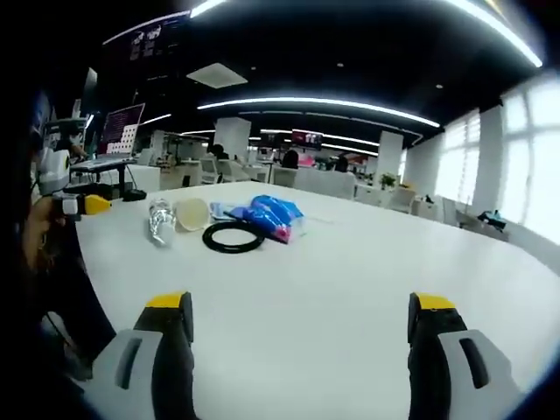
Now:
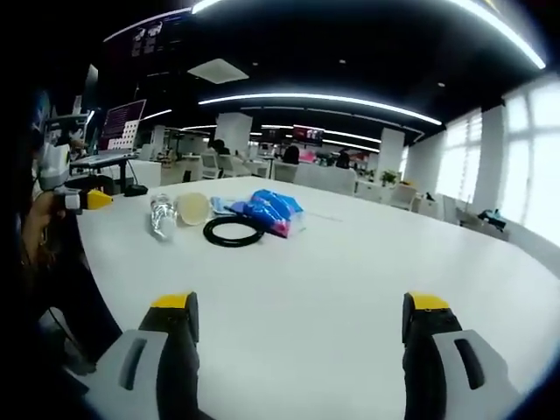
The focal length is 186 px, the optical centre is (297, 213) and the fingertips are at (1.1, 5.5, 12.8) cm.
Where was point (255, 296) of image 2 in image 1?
[257, 302]
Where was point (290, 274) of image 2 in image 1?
[291, 280]
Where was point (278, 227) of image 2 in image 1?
[279, 232]
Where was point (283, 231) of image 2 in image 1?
[283, 236]
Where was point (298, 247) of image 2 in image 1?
[299, 251]
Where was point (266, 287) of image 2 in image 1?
[267, 293]
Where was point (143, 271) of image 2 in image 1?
[140, 277]
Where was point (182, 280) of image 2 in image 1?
[180, 283]
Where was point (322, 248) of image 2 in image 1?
[324, 252]
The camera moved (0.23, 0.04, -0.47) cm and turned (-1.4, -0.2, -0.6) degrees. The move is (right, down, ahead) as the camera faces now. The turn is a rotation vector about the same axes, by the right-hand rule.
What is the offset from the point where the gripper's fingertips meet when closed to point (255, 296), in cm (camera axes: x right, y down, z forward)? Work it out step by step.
In image 1: (257, 302)
Lens distortion: small
Corrected for the turn = (257, 302) rotated by (1.4, 0.2, 0.6) degrees = (257, 296)
Parallax in x = 257 - 255 = 2 px, too small to triangulate
Estimated depth ≈ 20.9 cm
Right of the camera ≈ -5.1 cm
Down from the camera ≈ 10.2 cm
Offset = (right, down, depth) - fingertips = (-5.1, 10.2, 20.9) - (1.1, 5.5, 12.8) = (-6.2, 4.7, 8.1) cm
Between the fingers? no
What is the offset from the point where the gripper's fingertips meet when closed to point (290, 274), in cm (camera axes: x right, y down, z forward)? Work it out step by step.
In image 1: (291, 280)
Lens distortion: small
Corrected for the turn = (291, 280) rotated by (1.4, 0.2, 0.6) degrees = (291, 275)
Parallax in x = 291 - 290 = 1 px, too small to triangulate
Estimated depth ≈ 26.9 cm
Right of the camera ≈ -1.1 cm
Down from the camera ≈ 9.1 cm
Offset = (right, down, depth) - fingertips = (-1.1, 9.1, 26.9) - (1.1, 5.5, 12.8) = (-2.2, 3.6, 14.1) cm
Between the fingers? no
